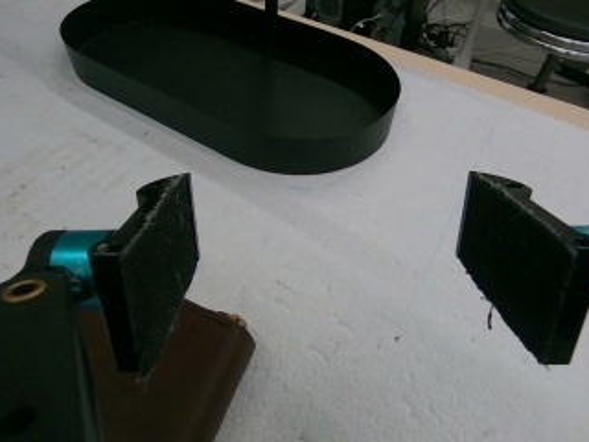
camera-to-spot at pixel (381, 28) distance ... 1578 mm.
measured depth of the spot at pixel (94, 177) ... 253 mm.
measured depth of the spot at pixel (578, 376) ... 184 mm.
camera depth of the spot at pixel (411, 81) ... 358 mm.
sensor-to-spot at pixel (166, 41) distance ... 380 mm.
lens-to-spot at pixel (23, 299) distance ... 66 mm.
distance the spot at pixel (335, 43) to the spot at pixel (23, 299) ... 333 mm.
